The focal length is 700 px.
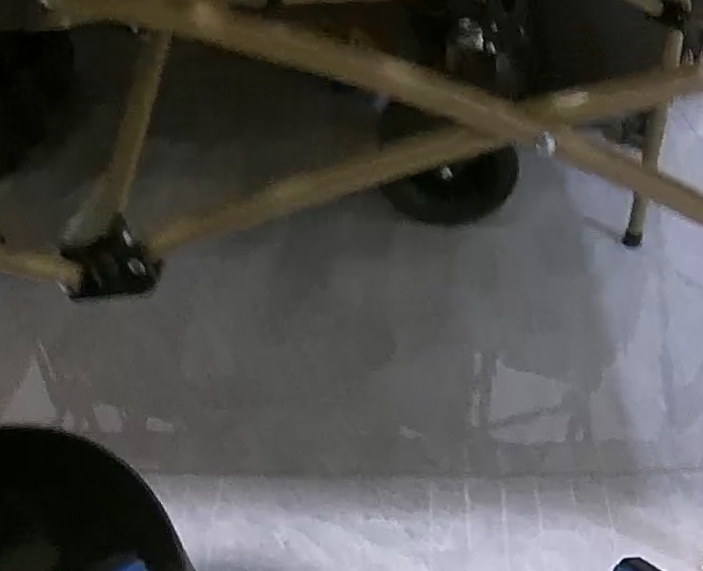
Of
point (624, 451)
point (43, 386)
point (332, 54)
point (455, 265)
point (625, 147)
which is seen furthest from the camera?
point (625, 147)

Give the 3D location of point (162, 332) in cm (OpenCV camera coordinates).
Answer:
(-20.6, 4.8, 74.8)

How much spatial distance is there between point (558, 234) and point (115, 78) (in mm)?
893

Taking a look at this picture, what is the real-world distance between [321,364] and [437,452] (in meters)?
0.154

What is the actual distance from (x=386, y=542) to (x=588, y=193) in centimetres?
55.9

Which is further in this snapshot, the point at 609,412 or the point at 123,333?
the point at 123,333

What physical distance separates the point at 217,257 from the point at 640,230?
0.507 metres

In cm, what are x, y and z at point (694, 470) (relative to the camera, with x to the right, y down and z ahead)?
(31.5, 16.2, 57.6)

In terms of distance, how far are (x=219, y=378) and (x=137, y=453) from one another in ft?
0.373

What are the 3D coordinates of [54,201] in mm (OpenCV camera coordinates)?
(-435, -135, 968)

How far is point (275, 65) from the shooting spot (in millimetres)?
1238

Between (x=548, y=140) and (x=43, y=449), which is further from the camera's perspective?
(x=43, y=449)

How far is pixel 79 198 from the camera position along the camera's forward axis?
3.166 feet

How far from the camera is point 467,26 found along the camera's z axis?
87.9cm

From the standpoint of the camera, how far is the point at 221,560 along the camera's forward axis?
21.47 inches

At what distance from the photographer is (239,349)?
0.721m

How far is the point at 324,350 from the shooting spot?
0.713 metres

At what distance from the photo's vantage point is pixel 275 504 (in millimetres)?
583

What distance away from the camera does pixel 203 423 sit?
654 millimetres

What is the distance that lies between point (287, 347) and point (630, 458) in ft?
1.172

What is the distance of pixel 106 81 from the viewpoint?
125.3cm

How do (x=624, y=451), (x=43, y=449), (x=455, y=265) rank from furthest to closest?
(x=455, y=265)
(x=624, y=451)
(x=43, y=449)

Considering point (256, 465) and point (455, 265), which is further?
point (455, 265)
